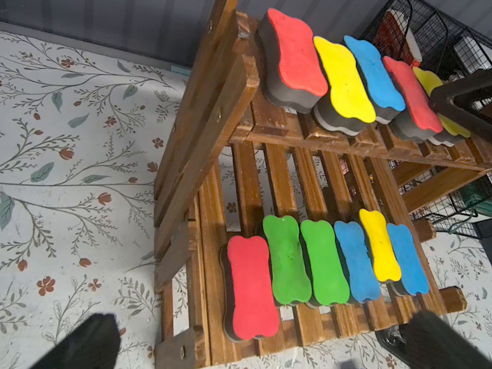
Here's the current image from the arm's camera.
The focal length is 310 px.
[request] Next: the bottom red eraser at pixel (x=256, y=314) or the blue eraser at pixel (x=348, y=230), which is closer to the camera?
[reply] The bottom red eraser.
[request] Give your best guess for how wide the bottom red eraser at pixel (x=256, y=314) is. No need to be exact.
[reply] I'd estimate 3cm.
